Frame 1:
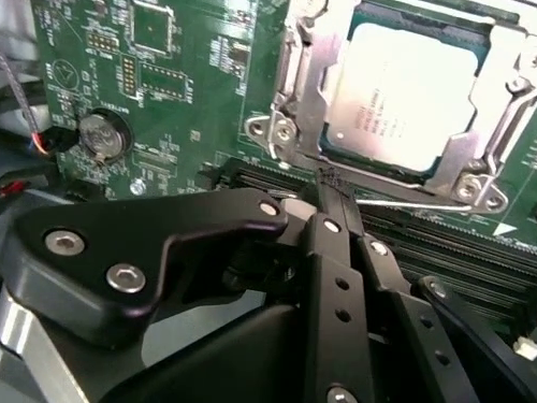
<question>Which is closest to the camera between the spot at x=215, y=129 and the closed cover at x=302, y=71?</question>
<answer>the closed cover at x=302, y=71</answer>
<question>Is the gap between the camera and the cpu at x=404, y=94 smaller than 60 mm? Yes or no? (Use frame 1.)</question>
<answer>no</answer>
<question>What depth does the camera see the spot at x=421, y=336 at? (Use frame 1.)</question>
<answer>approximately 87 mm</answer>
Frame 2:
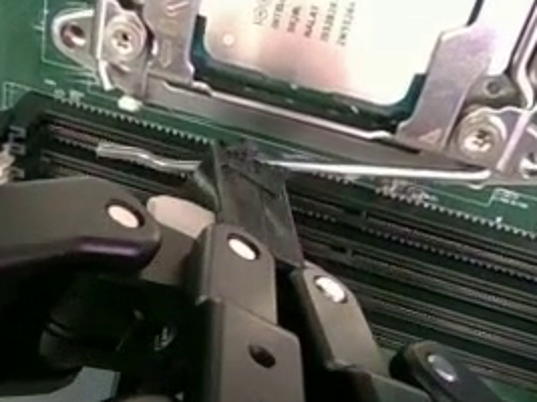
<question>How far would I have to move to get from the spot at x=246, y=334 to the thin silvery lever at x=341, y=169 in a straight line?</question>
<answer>approximately 74 mm</answer>
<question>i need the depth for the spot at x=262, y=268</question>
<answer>approximately 120 mm</answer>
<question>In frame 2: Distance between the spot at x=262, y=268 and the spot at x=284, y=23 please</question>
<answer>approximately 48 mm</answer>
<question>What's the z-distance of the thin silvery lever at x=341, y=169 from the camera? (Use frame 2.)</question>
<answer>approximately 166 mm</answer>
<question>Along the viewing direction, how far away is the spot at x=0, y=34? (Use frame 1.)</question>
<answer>approximately 204 mm</answer>
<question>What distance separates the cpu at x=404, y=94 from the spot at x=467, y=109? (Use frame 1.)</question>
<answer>approximately 21 mm</answer>
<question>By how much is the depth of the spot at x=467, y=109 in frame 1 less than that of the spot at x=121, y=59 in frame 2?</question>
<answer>23 mm</answer>
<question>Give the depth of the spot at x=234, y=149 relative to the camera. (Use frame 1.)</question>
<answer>approximately 177 mm</answer>
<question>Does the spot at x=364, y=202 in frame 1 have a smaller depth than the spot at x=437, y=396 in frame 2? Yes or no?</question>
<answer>no</answer>
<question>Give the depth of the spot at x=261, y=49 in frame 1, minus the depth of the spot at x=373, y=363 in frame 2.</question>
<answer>36 mm</answer>
